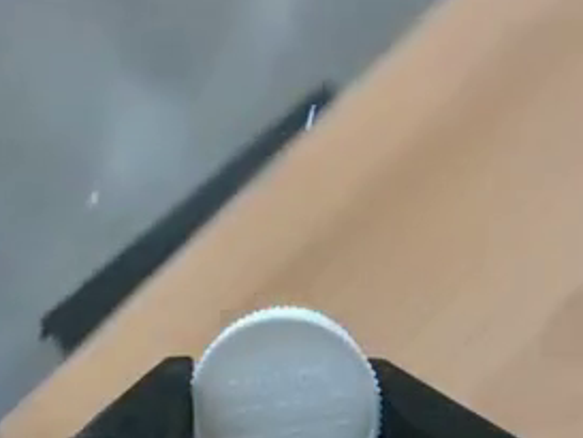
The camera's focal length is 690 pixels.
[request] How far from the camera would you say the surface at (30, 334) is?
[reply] 129 centimeters
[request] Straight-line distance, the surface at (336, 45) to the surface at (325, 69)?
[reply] 6 centimeters
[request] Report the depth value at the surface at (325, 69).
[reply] 145 centimeters
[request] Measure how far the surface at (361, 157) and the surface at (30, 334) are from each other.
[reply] 117 centimeters
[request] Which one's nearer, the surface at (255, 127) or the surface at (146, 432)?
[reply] the surface at (146, 432)
